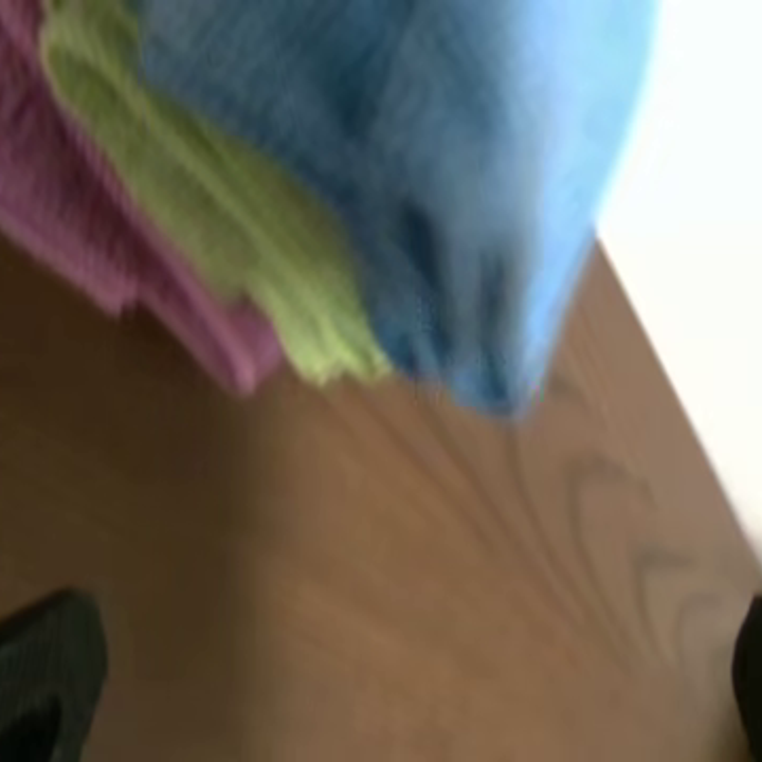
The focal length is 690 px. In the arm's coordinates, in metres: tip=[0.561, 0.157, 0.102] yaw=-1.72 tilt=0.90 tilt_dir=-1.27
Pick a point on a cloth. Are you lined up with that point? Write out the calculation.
Cloth: at (261, 236)
Where the gripper would land, going straight down: (66, 482)
Offset right in the picture ~ 0.015 m
Offset up in the picture ~ 0.057 m
Picture right, in the arm's axes = (cos(yaw), sin(yaw)) = (cos(-1.72), sin(-1.72)) = (-0.149, -0.989)
Picture up, in the arm's axes = (-sin(yaw), cos(yaw)) = (0.989, -0.149)
Move = offset right * picture right + offset up * picture up = 0.015 * (-0.149, -0.989) + 0.057 * (0.989, -0.149) = (0.054, -0.023) m
Goal = tip + move = (0.561, 0.157) + (0.054, -0.023) = (0.615, 0.134) m
Length of the move = sqrt(0.054**2 + (-0.023)**2) = 0.059 m
Lined up (within 0.02 m)? 0.059 >= 0.02, so no
